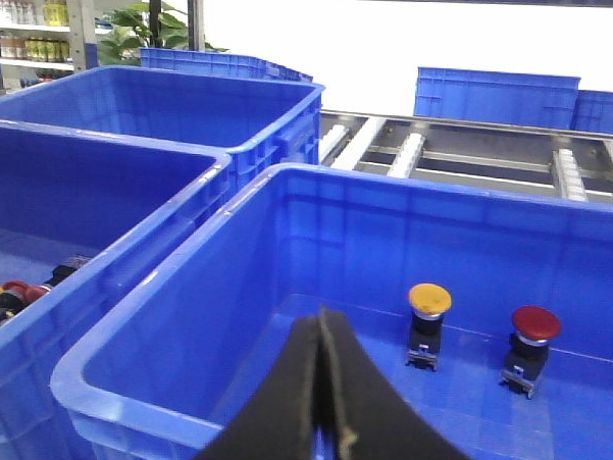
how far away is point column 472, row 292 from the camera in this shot approximately 18.4 in
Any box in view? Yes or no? yes
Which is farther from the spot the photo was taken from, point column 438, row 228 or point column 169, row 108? point column 169, row 108
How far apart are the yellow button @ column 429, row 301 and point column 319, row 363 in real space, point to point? approximately 14.1 in
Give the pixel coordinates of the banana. can't see any banana
